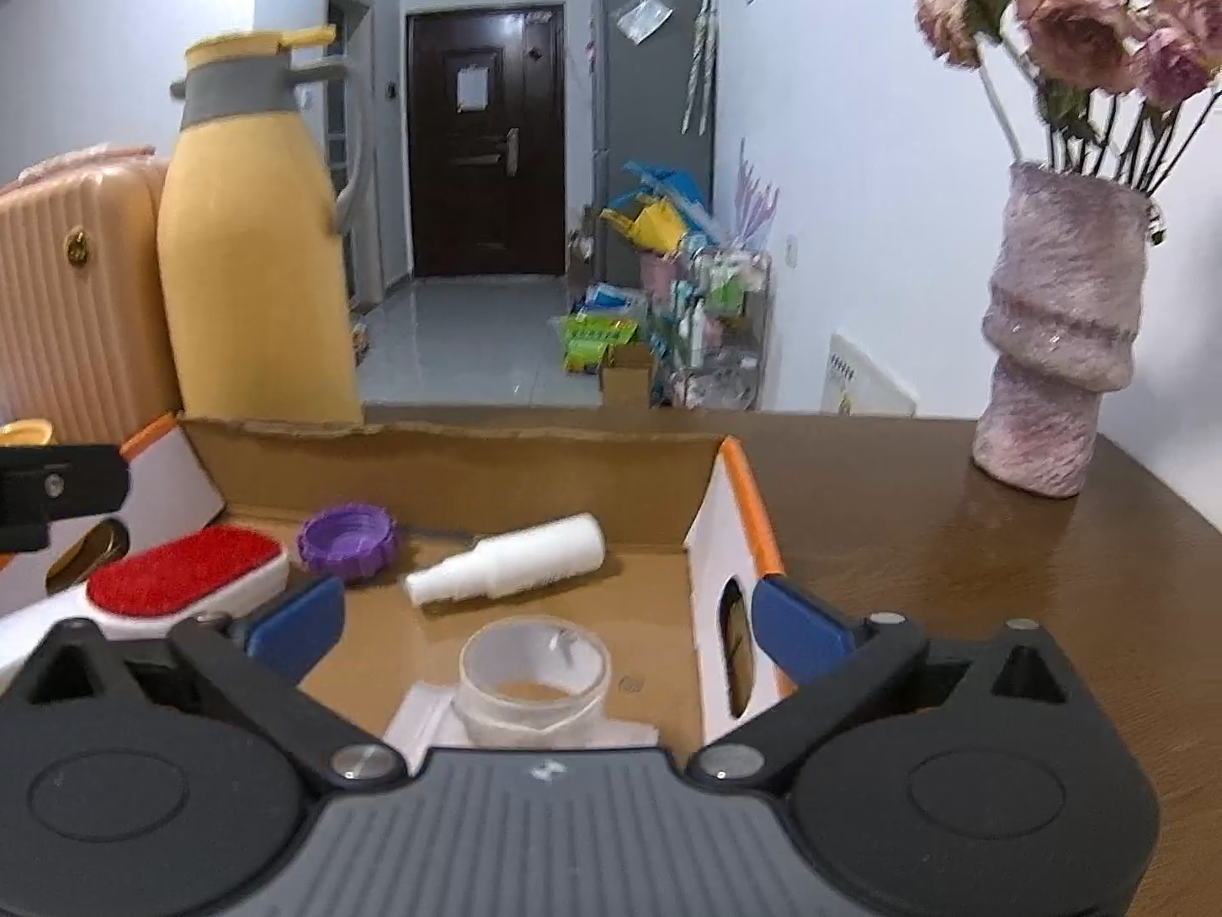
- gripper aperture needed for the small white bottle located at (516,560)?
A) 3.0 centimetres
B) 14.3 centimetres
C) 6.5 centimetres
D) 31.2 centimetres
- A)
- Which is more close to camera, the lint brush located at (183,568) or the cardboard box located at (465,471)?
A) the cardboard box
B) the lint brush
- B)
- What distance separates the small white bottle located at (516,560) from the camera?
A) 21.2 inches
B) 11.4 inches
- B)
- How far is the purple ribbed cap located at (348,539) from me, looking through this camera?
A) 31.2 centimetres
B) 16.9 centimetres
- A)
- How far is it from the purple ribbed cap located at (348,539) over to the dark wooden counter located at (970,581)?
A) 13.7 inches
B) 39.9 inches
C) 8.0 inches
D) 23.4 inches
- A)
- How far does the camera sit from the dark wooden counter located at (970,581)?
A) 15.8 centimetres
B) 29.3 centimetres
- B)
